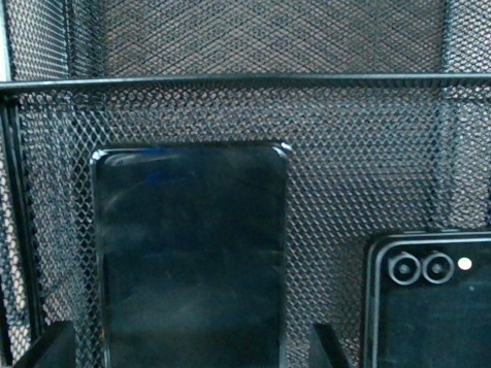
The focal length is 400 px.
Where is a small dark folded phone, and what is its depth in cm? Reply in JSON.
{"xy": [462, 331], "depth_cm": 15.7}
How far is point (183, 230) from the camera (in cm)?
14.6
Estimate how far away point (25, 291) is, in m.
0.155
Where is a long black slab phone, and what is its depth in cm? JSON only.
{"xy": [189, 248], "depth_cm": 14.7}
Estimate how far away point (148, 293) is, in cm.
15.0
